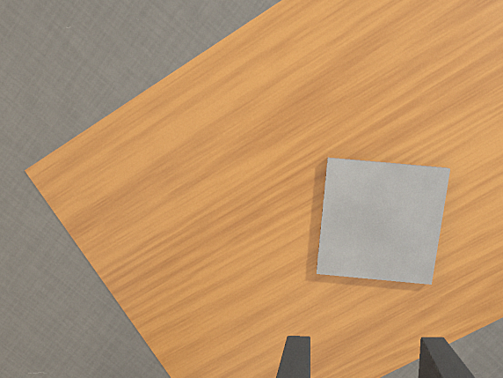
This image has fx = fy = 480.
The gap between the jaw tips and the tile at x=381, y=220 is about 29.9 cm.
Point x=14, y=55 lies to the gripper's left.
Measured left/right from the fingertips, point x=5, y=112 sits 28.4 cm left.
